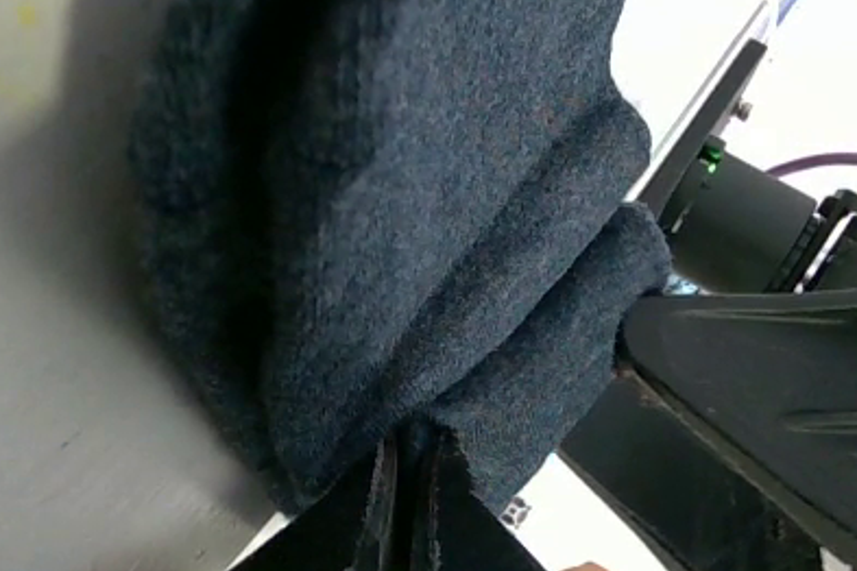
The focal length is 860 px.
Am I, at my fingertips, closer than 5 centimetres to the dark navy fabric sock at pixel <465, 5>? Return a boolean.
False
